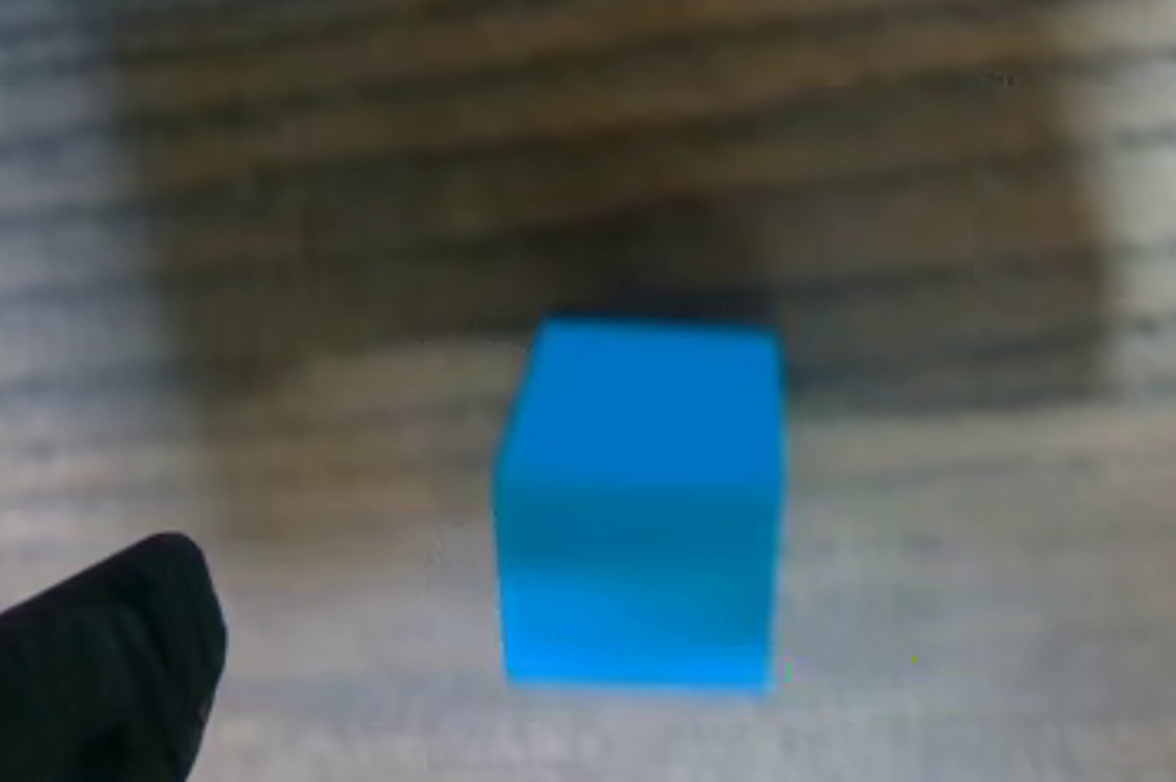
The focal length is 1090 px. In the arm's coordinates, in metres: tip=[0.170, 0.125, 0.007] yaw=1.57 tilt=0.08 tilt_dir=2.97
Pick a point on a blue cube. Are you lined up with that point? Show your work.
Blue cube: pixel (637, 472)
Spot straight below the gripper: (744, 602)
Offset right in the picture ≈ -0.010 m
Offset up in the picture ≈ 0.012 m
Picture right, in the arm's axes = (cos(yaw), sin(yaw)) = (cos(1.57), sin(1.57)) = (0.001, 1.000)
Picture up, in the arm's axes = (-sin(yaw), cos(yaw)) = (-1.000, 0.001)
Move = offset right × picture right + offset up × picture up = -0.010 × (0.001, 1.000) + 0.012 × (-1.000, 0.001) = (-0.012, -0.010) m
Goal = tip + move = (0.170, 0.125) + (-0.012, -0.010) = (0.158, 0.115) m
Distance to move = √((-0.012)² + (-0.010)²) = 0.016 m
Lined up (within 0.02 m)? 0.016 < 0.02, so yes
